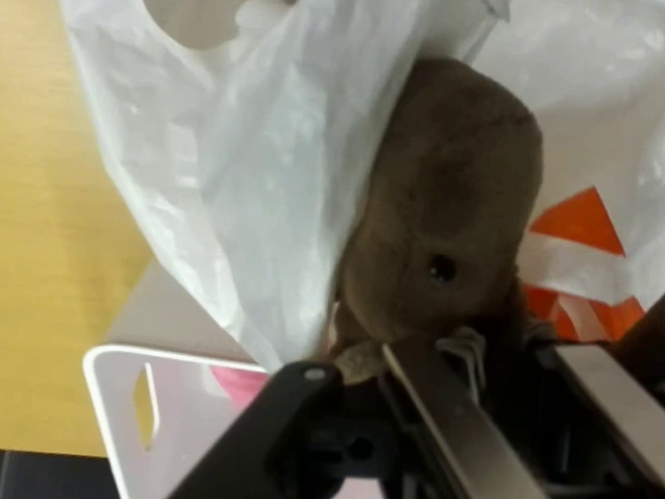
[request] How far from the camera would you say the surface at (x=120, y=225) is?
[reply] Looks like 48.0 cm.
[request] Give me the direct distance from the surface at (x=120, y=225) to the surface at (x=640, y=429).
[reply] It comes to 44.2 cm.
[request] More than 20 cm between the camera and the surface at (x=478, y=464)? Answer yes or no.
[reply] No
[request] Compute the depth of the surface at (x=640, y=429) in camera coordinates.
[reply] I'd say 9.2 cm.
[request] I need to know if the surface at (x=629, y=467) is closer than 4 cm to the camera. Answer yes or no.
[reply] No
